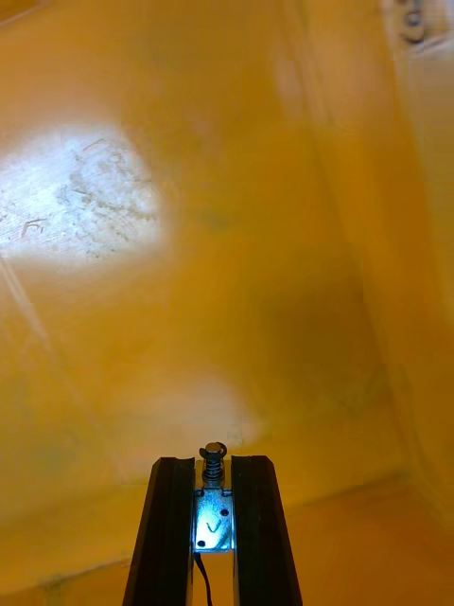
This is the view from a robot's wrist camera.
how much farther is the point at (175, 373) compared to the point at (427, 153)
Along the viewing axis, the point at (175, 373) lies beyond the point at (427, 153) by 3.0 cm.

what is distance of the point at (28, 556) to the camera
The distance from the camera to the point at (28, 556) is 22.3 cm.

depth from camera for the point at (139, 104)
The camera sees the point at (139, 104) at a depth of 15.3 cm.

From the camera, how far is the point at (366, 133)?
Along the camera's viewing axis, the point at (366, 133) is 15.7 cm out.

Ranking the point at (83, 174) and the point at (148, 370) by distance from the camera, which comes out farther?
Of the point at (83, 174) and the point at (148, 370), the one farther from the camera is the point at (148, 370).

Please compute the straight-line distance between the point at (139, 104) and the point at (28, 556).
As the crow flies, the point at (139, 104) to the point at (28, 556) is 26.1 cm.

